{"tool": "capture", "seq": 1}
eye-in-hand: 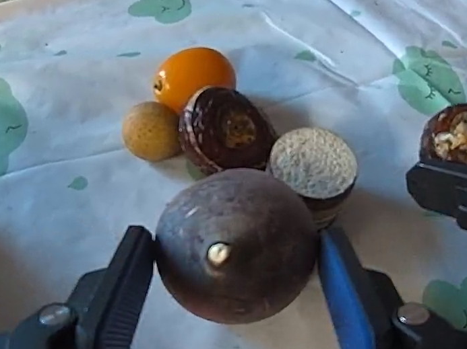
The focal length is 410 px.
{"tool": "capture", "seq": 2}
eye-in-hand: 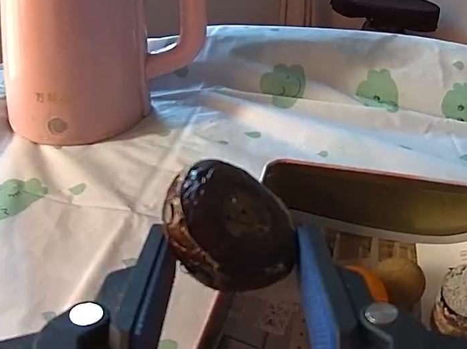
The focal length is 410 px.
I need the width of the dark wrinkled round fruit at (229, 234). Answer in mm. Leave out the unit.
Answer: 40
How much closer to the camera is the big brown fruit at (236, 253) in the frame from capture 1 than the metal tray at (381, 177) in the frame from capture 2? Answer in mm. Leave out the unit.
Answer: 125
